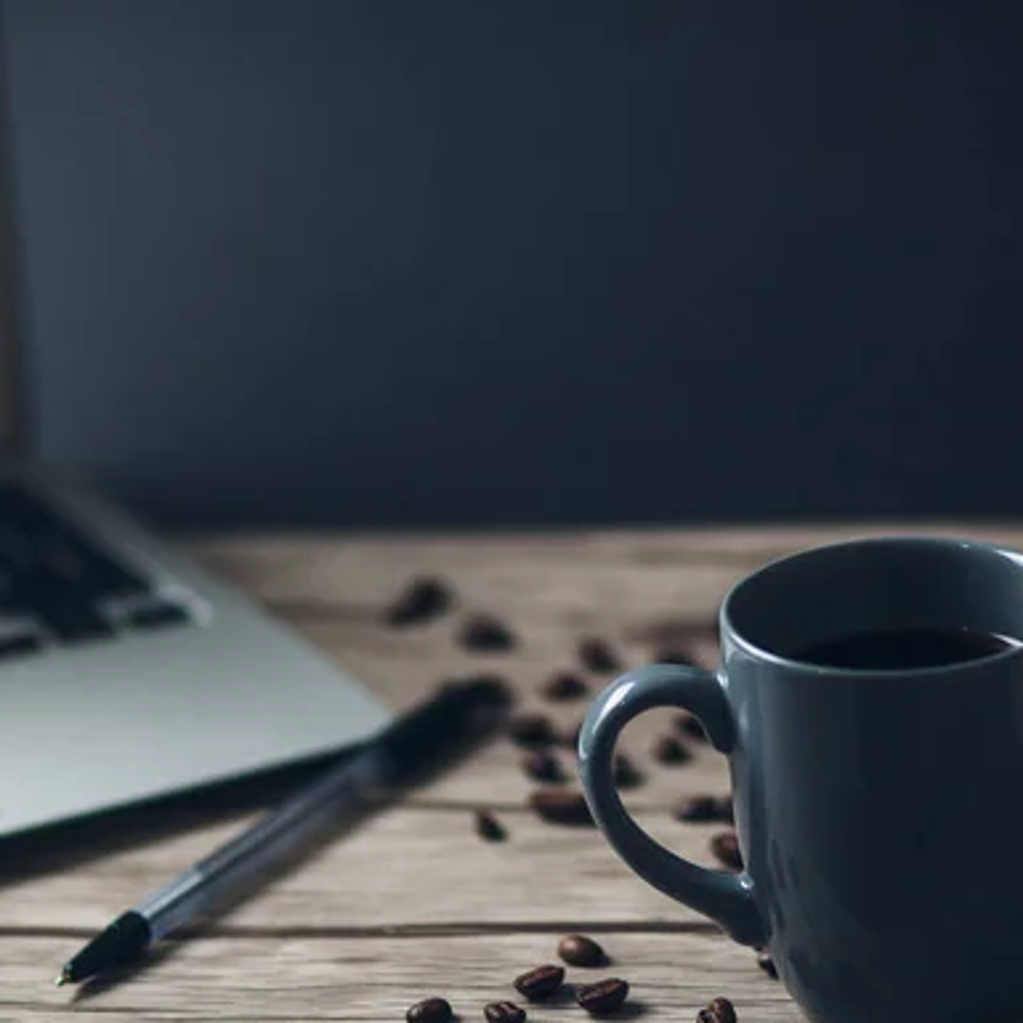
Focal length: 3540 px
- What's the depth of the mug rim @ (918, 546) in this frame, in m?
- ~0.790 metres
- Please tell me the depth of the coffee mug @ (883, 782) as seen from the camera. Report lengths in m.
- ~0.738 metres
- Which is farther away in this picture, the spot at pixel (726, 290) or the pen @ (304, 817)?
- The spot at pixel (726, 290)
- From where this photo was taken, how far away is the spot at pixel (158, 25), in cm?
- ~119.8 centimetres
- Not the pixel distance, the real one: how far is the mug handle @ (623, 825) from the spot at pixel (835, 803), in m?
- ~0.053 metres
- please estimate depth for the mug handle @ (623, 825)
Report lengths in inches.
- ~30.4 inches
